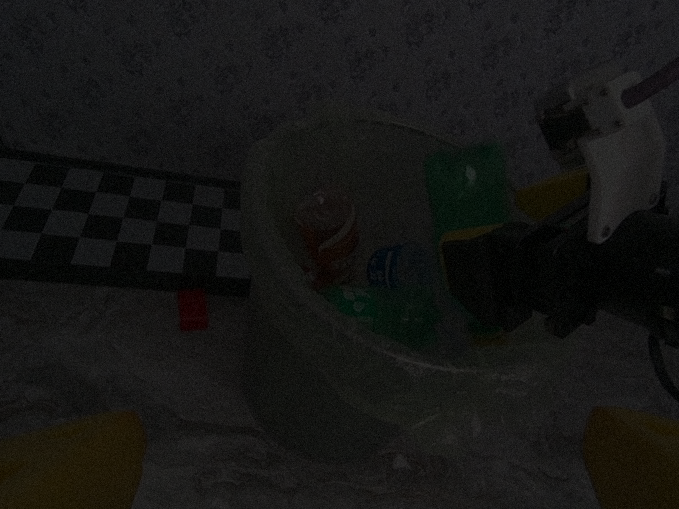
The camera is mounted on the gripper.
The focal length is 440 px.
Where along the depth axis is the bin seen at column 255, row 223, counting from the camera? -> 0.287m
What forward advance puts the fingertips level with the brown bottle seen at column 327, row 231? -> 0.317m
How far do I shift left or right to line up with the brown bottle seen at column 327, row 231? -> left by 0.032m
